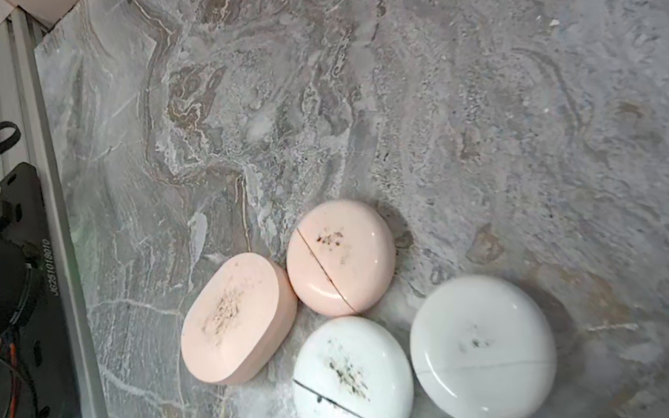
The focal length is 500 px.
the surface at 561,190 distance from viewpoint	21 centimetres
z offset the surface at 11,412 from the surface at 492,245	7 centimetres
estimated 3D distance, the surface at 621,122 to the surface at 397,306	11 centimetres
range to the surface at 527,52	23 centimetres
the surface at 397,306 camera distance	22 centimetres
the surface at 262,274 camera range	22 centimetres
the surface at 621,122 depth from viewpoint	21 centimetres
